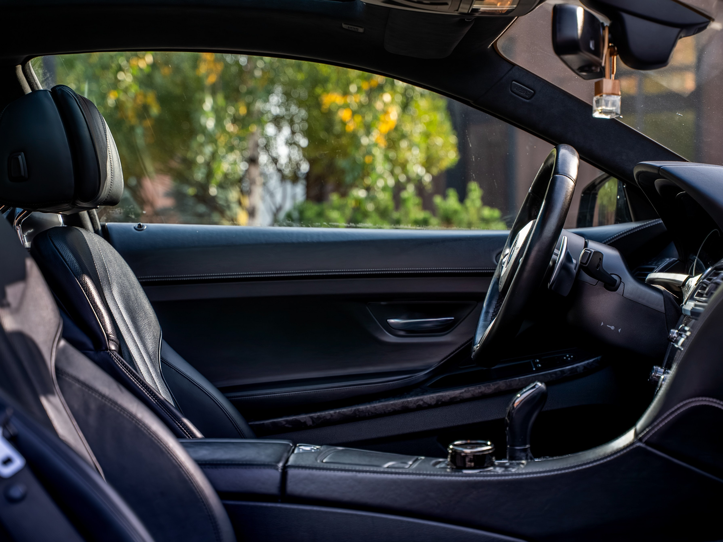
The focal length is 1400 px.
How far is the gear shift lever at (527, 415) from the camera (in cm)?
188.3
